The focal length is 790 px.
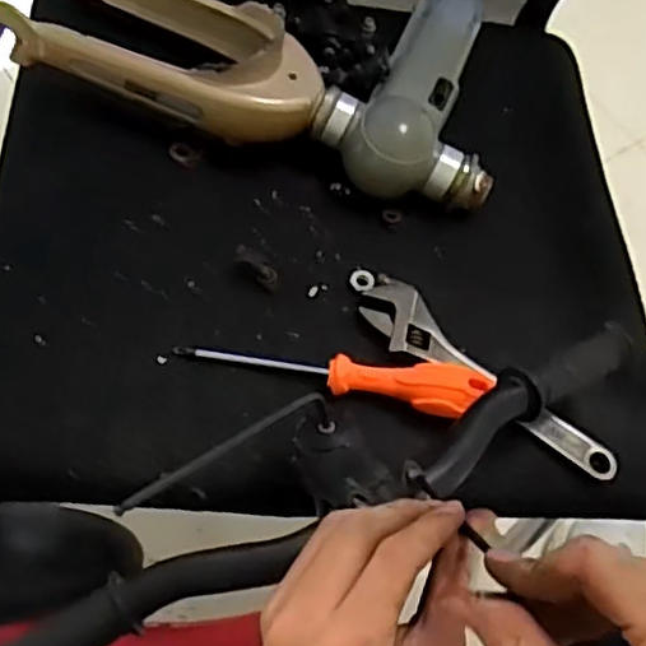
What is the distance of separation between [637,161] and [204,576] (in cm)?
116.7

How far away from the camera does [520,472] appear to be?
20.15 inches

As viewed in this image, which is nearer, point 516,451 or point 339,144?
point 516,451

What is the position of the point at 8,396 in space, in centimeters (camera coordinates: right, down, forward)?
(-19.4, 4.5, 47.8)

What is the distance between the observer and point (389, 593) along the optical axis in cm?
29.1

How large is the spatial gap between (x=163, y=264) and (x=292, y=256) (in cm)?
9.0

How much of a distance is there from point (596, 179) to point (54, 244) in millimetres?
418

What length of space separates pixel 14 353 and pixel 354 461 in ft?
0.754

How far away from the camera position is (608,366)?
0.483 m

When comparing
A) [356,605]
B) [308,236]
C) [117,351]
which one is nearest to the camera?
[356,605]

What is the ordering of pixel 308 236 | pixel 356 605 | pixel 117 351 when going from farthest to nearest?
pixel 308 236
pixel 117 351
pixel 356 605

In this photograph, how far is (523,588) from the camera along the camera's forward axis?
0.273 m

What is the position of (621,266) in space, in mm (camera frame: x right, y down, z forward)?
(222, -42, 600)

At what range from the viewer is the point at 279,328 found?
0.521m

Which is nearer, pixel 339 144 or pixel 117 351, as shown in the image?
pixel 117 351

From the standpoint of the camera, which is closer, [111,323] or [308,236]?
[111,323]

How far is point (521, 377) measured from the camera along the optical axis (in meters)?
0.449

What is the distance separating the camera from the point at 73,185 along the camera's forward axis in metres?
0.534

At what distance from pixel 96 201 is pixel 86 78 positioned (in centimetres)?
9.2

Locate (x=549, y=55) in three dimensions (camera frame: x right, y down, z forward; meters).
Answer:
(0.200, -0.237, 0.714)

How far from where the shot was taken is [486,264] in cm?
57.4

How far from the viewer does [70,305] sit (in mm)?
501

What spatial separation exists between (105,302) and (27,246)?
0.220 ft
